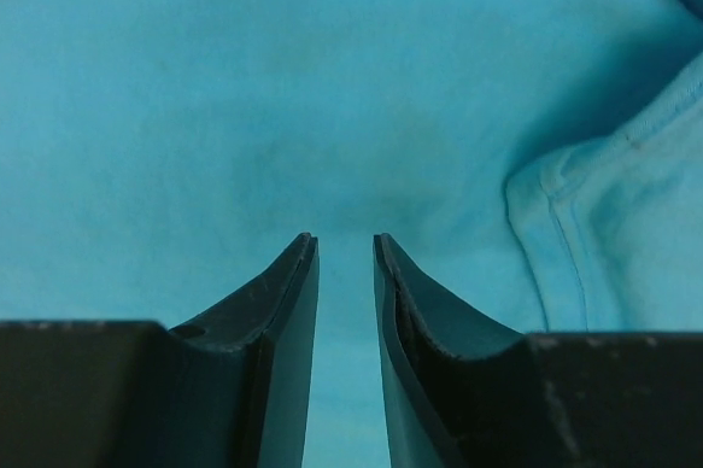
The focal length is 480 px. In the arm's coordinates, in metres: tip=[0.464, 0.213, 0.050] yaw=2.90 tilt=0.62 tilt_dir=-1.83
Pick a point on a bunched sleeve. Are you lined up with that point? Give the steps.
Bunched sleeve: pixel (628, 227)
Where the gripper would land, going straight down: (344, 210)
Gap right in the picture ≈ 0.104 m
Gap up in the picture ≈ -0.004 m
Picture right, in the arm's axes = (cos(yaw), sin(yaw)) = (cos(2.90), sin(2.90)) = (-0.971, 0.239)
Picture up, in the arm's axes = (-sin(yaw), cos(yaw)) = (-0.239, -0.971)
Move = gap right × picture right + gap up × picture up = 0.104 × (-0.971, 0.239) + (-0.004) × (-0.239, -0.971) = (-0.100, 0.029) m
Target = tip + move = (0.464, 0.213) + (-0.100, 0.029) = (0.364, 0.242) m
Distance to move = √((-0.100)² + 0.029²) = 0.104 m
Lined up (within 0.02 m)? 0.104 ≥ 0.02, so no
